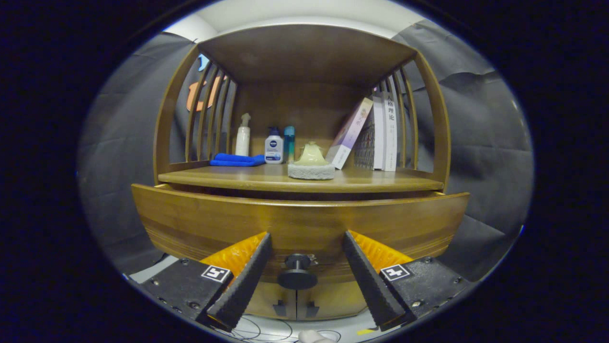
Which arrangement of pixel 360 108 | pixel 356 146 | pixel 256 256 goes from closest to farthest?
pixel 256 256, pixel 360 108, pixel 356 146

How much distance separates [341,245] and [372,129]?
1.173 feet

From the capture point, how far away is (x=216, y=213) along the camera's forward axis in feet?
0.447

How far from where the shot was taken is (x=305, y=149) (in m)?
0.246

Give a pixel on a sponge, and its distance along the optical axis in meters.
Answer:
(311, 164), 0.222 meters

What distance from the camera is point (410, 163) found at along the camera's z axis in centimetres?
31.1

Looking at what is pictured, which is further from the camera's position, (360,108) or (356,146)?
(356,146)

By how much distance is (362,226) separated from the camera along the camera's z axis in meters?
0.141

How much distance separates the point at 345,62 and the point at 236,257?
1.771 ft

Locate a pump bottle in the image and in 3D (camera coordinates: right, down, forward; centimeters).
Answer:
[274, 147], at (-9.8, -8.8, 48.6)

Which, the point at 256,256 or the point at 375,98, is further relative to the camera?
the point at 375,98

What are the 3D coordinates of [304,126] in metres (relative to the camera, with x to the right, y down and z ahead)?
(0.000, -0.182, 0.520)

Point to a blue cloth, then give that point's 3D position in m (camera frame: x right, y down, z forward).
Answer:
(236,160), at (-0.185, -0.036, 0.391)

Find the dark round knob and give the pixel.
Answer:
(297, 277)

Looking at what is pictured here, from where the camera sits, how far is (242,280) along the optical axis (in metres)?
0.061

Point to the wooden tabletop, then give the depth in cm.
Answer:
(380,182), 20.9 cm

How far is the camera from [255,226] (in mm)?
138

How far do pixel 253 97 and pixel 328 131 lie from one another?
0.320 metres

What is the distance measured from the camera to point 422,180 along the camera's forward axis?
227 mm

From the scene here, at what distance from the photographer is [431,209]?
142 millimetres

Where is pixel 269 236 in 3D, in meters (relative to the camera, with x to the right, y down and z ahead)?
(-0.034, 0.072, 0.134)

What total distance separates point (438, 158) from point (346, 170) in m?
0.219

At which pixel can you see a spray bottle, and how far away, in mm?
(243, 135), 473 mm
